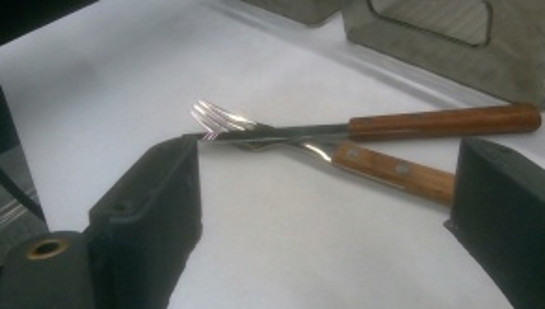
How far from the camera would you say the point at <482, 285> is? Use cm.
16.3 centimeters
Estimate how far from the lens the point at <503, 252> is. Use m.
0.081 meters
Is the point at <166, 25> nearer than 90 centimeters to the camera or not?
Yes
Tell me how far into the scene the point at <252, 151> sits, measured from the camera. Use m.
0.251 meters
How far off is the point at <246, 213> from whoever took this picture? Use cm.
22.0 centimeters
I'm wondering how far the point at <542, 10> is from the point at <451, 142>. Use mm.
76 millimeters
